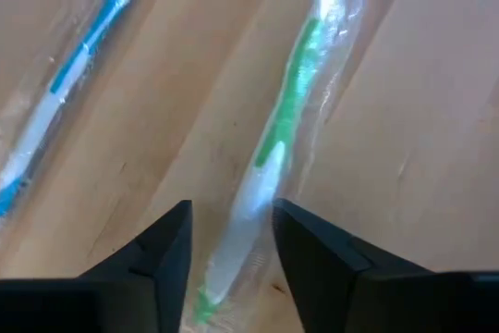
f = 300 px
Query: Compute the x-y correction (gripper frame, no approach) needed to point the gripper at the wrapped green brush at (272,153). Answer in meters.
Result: 0.012 meters right, 0.020 meters up.
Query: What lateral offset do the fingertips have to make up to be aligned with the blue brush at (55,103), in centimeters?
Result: 7.9 centimeters left.
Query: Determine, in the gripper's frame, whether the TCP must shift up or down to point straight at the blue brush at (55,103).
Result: Up.
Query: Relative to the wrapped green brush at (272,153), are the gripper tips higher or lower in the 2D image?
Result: Lower.
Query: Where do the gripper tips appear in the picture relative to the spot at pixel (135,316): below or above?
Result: Above.
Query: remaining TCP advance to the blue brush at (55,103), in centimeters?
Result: 3.8 centimeters.
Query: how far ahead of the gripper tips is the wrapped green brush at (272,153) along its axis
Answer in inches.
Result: 0.4 inches.
